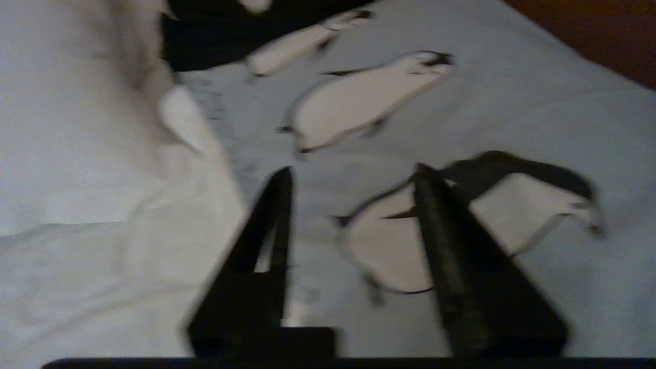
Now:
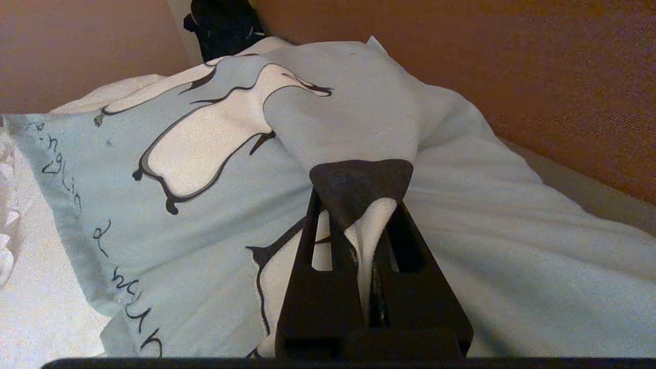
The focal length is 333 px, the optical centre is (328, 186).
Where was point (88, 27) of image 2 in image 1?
out of view
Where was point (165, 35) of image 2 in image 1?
out of view
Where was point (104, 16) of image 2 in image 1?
out of view
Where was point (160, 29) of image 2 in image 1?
out of view
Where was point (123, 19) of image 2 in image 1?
out of view
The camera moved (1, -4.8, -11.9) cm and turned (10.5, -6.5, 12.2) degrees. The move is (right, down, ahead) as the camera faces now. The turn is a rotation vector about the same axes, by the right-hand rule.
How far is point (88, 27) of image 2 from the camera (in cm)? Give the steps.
Match in image 1: out of view, so can't triangulate
Depth by eye ≈ 156.3 cm
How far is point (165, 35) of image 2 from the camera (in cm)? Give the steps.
Match in image 1: out of view, so can't triangulate
Depth by eye ≈ 173.4 cm
